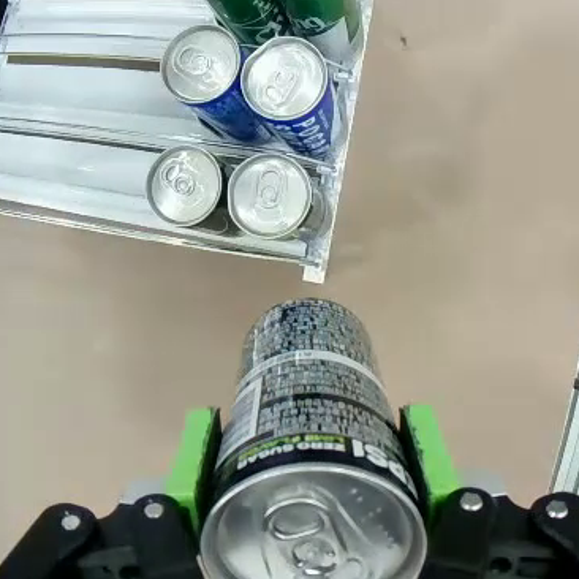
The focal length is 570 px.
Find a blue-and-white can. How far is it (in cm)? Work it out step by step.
Pixel: (285, 78)
Edges: (267, 126), (326, 67)
Size in pixels = √((326 − 267)² + (126 − 67)²) = 83 px
Real size ≈ 4.9 cm
Depth = focal length × real size ÷ size in pixels = 570 × 4.9 ÷ 83 = 33.7 cm
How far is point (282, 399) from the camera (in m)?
0.131
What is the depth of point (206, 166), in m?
0.345
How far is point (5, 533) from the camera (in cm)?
50.2
